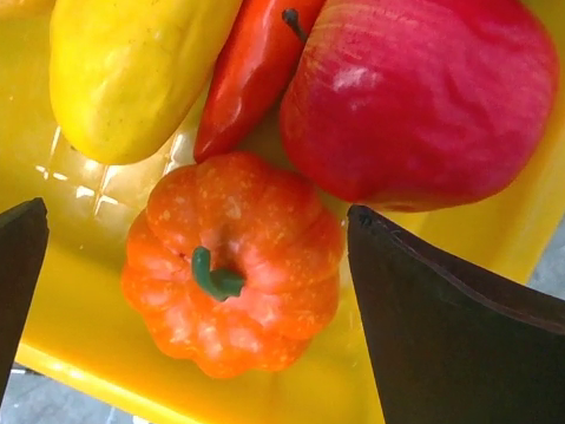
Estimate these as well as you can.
true width of the orange pumpkin:
77 mm
